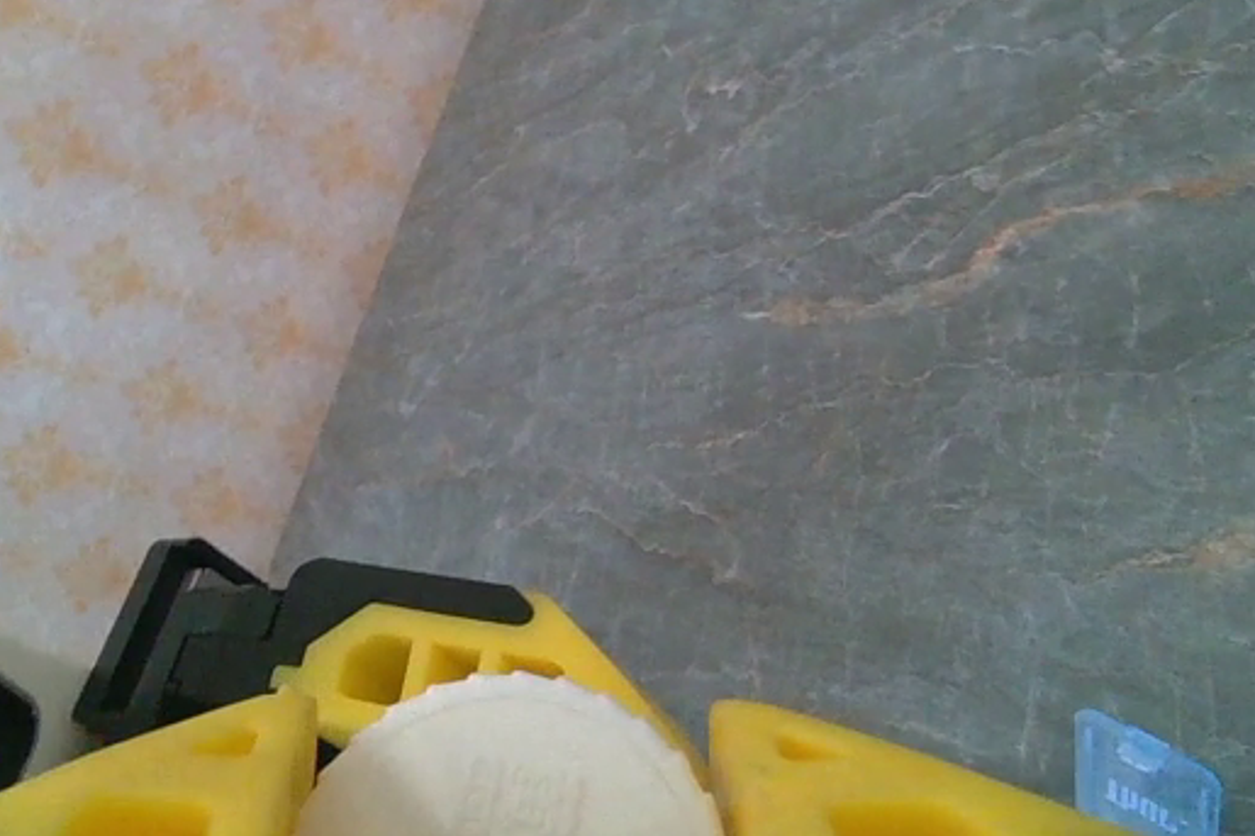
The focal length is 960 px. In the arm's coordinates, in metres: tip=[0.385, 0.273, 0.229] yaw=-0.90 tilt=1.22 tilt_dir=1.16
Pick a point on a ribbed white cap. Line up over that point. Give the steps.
Ribbed white cap: pixel (515, 817)
Going straight down, the gripper lands at: (1220, 834)
Error right in the image ≈ 0.012 m, ignoring height (the point only appears left of the landing spot because of the viewpoint)
Error up in the image ≈ -0.009 m
Image right, in the arm's axes = (cos(yaw), sin(yaw)) = (cos(-0.90), sin(-0.90)) = (0.622, -0.783)
Image up, in the arm's axes = (-sin(yaw), cos(yaw)) = (0.783, 0.622)
Move = error right · image right + error up · image up = 0.012 · (0.622, -0.783) + (-0.009) · (0.783, 0.622) = (0.000, -0.015) m
New position = tip + move = (0.385, 0.273) + (0.000, -0.015) = (0.385, 0.258) m
Length of the move = √(0.000² + (-0.015)²) = 0.015 m
Lined up already (within 0.02 m)? 0.015 < 0.02, so yes
